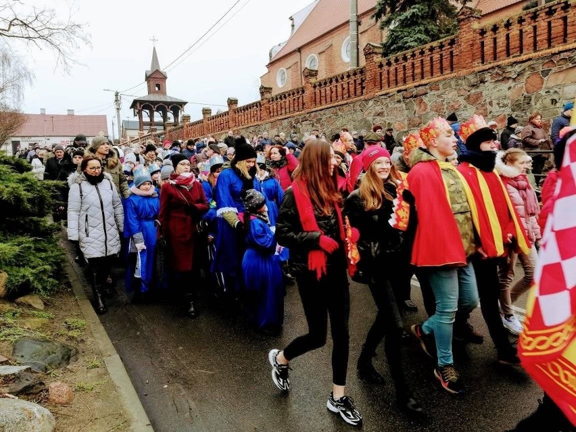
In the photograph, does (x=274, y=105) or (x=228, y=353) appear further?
(x=274, y=105)

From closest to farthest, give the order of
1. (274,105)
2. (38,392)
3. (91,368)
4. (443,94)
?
(38,392)
(91,368)
(443,94)
(274,105)

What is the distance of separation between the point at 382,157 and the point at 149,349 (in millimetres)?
3128

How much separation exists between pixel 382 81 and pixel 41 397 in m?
14.3

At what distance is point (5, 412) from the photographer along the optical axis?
2562 millimetres

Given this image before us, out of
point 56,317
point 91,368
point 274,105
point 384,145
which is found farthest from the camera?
point 274,105

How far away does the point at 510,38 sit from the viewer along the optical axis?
11195 millimetres

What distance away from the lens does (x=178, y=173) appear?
5.56 meters

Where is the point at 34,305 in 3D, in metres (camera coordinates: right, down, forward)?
(-2.94, 1.04, 4.85)

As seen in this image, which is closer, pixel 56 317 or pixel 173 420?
pixel 173 420

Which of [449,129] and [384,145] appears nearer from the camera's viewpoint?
[449,129]

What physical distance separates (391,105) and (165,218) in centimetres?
1118

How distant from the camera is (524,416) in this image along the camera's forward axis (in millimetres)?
3025

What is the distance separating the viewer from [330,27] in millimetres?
35469

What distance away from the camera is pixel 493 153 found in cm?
360

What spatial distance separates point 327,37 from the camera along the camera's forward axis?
3584cm

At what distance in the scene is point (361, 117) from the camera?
15719mm

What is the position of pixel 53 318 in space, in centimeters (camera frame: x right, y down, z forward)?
(-268, 118, 479)

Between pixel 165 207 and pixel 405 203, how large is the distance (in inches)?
133

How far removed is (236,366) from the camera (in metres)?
3.96

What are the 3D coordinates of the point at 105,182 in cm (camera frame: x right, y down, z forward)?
(-247, -45, 565)

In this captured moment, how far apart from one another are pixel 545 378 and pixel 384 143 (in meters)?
10.2

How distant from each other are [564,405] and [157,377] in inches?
131
